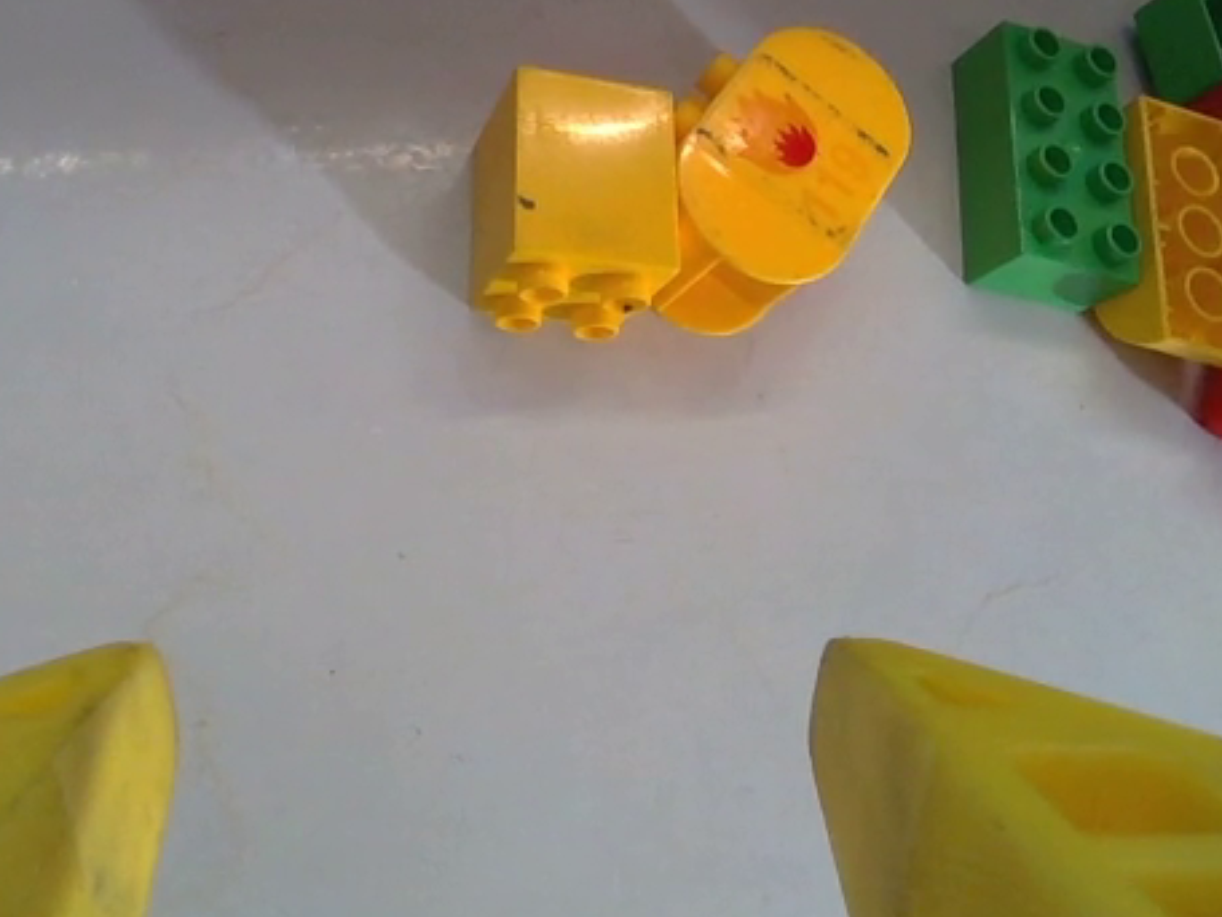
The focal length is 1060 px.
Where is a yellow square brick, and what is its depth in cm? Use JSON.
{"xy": [574, 191], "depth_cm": 19.0}
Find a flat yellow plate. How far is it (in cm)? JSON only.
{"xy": [1199, 231], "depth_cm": 24.6}
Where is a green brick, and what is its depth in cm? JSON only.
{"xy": [1051, 164], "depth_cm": 24.0}
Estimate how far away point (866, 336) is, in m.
0.233
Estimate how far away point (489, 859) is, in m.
0.177
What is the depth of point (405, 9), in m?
0.233
